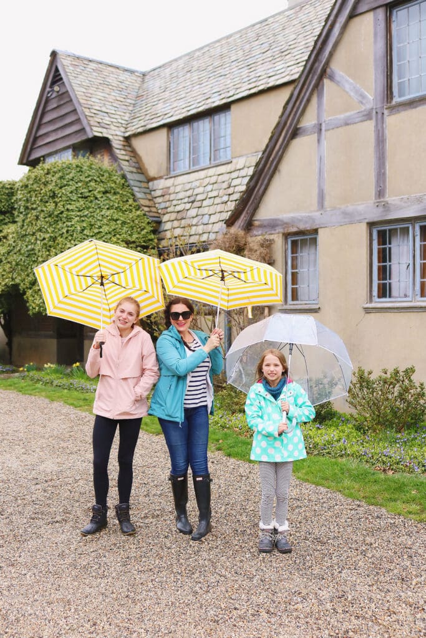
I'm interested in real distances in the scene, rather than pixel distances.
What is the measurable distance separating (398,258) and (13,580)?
7.14m

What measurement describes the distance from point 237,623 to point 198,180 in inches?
444

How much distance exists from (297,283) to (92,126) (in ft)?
24.8

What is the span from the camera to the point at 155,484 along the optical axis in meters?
6.48

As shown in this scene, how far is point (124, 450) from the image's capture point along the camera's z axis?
495cm

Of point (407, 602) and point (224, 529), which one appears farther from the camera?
point (224, 529)

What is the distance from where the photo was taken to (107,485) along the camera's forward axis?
4.96 m

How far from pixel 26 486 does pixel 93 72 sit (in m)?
14.0

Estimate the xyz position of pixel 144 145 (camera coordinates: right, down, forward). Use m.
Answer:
(-1.71, -4.33, 15.33)

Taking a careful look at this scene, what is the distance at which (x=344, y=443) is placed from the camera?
7.62 meters

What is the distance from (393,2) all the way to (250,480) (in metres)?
7.35

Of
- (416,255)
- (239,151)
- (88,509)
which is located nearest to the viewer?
(88,509)

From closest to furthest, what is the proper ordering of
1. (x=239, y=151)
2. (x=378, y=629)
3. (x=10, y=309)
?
1. (x=378, y=629)
2. (x=239, y=151)
3. (x=10, y=309)

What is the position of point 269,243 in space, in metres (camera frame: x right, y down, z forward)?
(0.98, -1.31, 10.74)

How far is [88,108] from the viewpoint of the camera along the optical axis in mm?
15695

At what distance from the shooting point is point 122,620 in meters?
3.55

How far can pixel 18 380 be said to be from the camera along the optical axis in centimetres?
1511

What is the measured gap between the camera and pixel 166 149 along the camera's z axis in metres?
14.7

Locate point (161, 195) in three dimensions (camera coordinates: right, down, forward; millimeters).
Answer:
(-1231, -2928, 14609)

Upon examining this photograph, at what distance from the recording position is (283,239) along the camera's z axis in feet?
34.9

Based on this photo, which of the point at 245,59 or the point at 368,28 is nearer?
the point at 368,28

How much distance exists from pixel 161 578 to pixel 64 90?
15.1m

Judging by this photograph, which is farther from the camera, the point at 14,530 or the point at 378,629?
the point at 14,530
